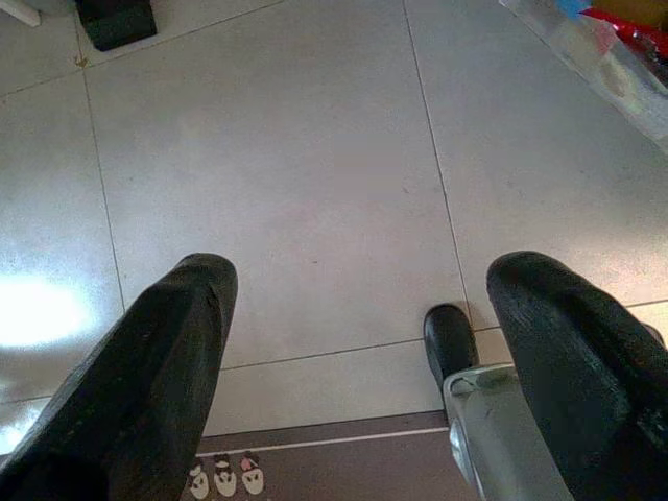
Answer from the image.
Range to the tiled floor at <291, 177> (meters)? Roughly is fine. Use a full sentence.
The camera sees the tiled floor at <291, 177> at a depth of 0.64 m.
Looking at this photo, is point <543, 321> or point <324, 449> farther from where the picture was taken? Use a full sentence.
Of point <543, 321> and point <324, 449>, the camera is farther from point <324, 449>.
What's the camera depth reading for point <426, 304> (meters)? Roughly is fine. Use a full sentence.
In this image, the depth of point <426, 304> is roughly 0.61 m.
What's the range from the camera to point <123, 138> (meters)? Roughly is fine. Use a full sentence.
From where the picture was taken, point <123, 138> is about 0.69 m away.
